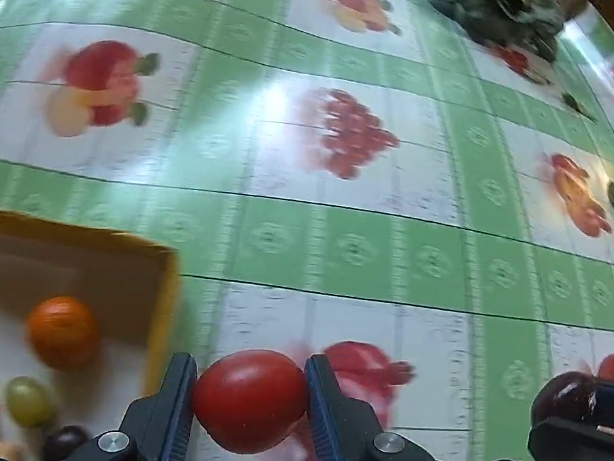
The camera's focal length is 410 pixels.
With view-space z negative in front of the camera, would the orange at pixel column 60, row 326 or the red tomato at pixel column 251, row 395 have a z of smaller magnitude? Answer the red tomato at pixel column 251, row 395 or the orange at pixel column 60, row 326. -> The red tomato
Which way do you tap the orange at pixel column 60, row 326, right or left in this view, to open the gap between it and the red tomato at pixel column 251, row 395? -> Left
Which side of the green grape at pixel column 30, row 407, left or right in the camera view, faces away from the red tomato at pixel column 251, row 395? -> Left
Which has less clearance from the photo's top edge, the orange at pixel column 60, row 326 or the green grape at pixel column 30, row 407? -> The orange
